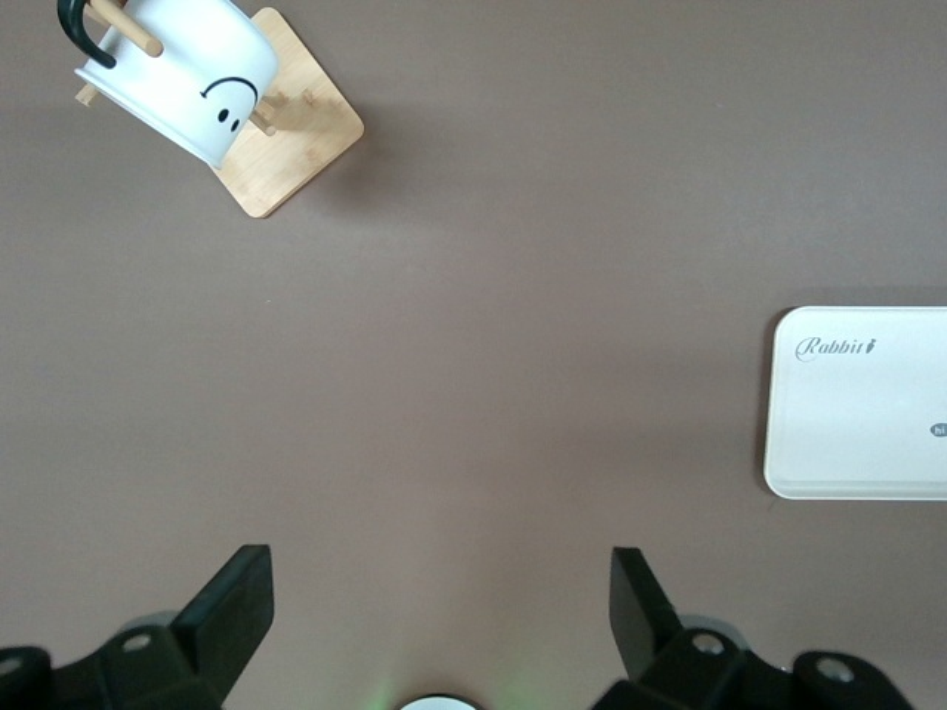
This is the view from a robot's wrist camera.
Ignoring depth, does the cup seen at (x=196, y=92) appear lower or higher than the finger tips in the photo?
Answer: The cup seen at (x=196, y=92) is higher in the photo.
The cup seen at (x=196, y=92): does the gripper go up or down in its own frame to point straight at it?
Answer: In gripper coordinates, pointing straight at the cup seen at (x=196, y=92) requires the gripper to move up.
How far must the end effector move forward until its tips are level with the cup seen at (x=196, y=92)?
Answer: In the pointing direction, the distance still to close between the jaws and the cup seen at (x=196, y=92) is 8.0 in.
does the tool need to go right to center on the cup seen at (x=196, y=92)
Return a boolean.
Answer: False
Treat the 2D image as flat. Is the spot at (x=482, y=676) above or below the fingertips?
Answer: In the 2D image, the spot at (x=482, y=676) is below the fingertips.
